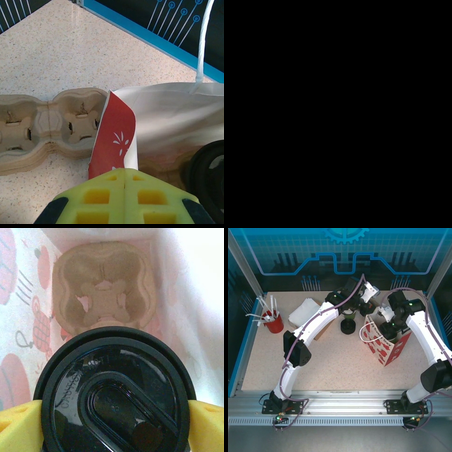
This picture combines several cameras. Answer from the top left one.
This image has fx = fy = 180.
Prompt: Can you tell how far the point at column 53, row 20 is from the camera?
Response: It's roughly 49.1cm from the lens.

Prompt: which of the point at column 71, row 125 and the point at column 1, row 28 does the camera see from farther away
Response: The point at column 1, row 28 is the farther one.

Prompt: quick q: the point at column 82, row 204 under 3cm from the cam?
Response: no

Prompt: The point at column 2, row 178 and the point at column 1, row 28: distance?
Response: Around 34.2cm, point to point.

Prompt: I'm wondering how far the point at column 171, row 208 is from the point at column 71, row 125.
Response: Somewhere around 27.1cm.

